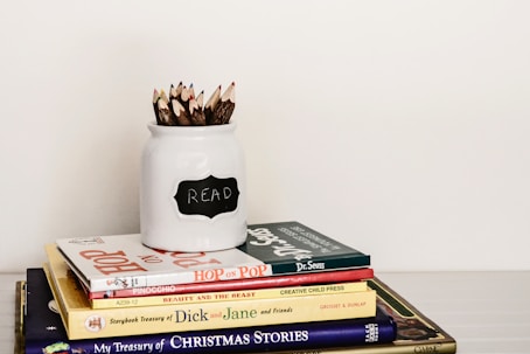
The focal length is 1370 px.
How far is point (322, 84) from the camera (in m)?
1.335
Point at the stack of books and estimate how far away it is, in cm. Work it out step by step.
Position in the image: (210, 310)
Edges: (18, 313), (448, 334)
Size in the image = √((448 - 18)² + (334 - 313)²) = 431 px
Physical size ≈ 33.7 cm
Depth = focal length · physical size / size in the image = 1370 · 33.7 / 431 = 107.1 cm
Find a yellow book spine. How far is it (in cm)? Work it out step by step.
Position in the image: (216, 316)
Edges: (67, 325), (375, 304)
Size in the image = √((375 - 67)² + (325 - 304)²) = 309 px
Physical size ≈ 23.9 cm
Depth = focal length · physical size / size in the image = 1370 · 23.9 / 309 = 106.0 cm
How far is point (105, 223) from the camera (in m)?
1.334
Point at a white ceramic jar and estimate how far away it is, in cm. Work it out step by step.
Position in the image: (193, 188)
Edges: (193, 126), (193, 250)
Size in the image = 250 - 126 = 124 px
Physical size ≈ 10.4 cm
Depth = focal length · physical size / size in the image = 1370 · 10.4 / 124 = 114.9 cm
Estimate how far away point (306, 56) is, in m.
1.330
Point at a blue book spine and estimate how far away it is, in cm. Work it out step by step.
Position in the image: (182, 342)
Edges: (25, 335), (392, 339)
Size in the image = √((392 - 25)² + (339 - 335)²) = 367 px
Physical size ≈ 28.4 cm
Depth = focal length · physical size / size in the image = 1370 · 28.4 / 367 = 106.0 cm
